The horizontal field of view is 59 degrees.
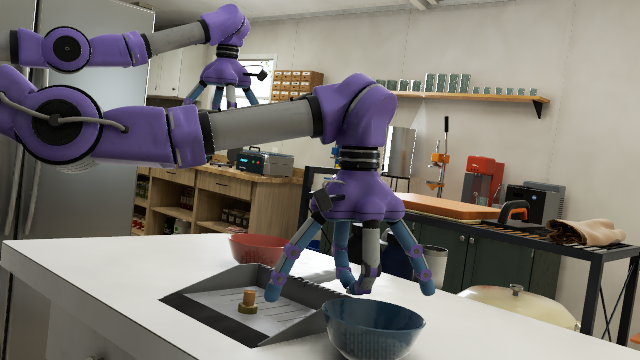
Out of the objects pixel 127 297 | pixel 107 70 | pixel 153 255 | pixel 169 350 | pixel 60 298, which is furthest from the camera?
pixel 107 70

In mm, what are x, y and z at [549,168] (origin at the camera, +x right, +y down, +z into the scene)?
(1410, -71, 3483)

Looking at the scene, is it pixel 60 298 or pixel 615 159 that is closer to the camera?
pixel 60 298

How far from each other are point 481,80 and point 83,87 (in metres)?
2.58

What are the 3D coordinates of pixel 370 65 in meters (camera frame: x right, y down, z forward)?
(0.398, -0.902, 4.464)

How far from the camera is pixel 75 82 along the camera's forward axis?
2.21m

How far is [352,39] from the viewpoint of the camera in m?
4.60

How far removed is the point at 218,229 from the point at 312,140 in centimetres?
109.3

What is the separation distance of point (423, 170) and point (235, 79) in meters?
2.85

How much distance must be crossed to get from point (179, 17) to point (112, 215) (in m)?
4.14

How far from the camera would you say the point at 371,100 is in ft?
2.52

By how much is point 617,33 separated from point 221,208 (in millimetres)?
3399

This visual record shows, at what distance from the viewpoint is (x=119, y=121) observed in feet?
2.36

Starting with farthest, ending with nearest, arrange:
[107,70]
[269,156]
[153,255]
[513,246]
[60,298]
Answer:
[269,156], [513,246], [107,70], [153,255], [60,298]

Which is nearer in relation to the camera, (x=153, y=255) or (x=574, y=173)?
(x=153, y=255)

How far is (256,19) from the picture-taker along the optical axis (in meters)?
5.40

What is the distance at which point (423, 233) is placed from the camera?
3.57 meters

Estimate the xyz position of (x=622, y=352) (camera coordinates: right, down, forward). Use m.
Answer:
(0.525, 0.300, 0.984)

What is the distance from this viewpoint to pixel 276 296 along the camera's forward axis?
793mm

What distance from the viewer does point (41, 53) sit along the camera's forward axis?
1249 mm

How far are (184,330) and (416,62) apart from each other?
3.64 m

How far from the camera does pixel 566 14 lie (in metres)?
3.46

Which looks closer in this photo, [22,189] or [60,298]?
[60,298]
